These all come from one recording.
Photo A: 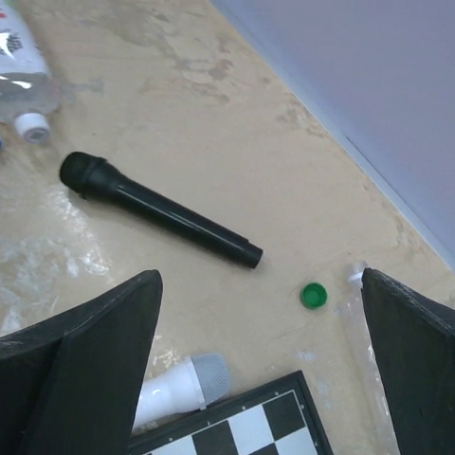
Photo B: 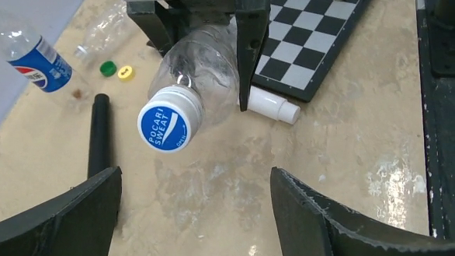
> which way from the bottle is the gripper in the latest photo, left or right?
right
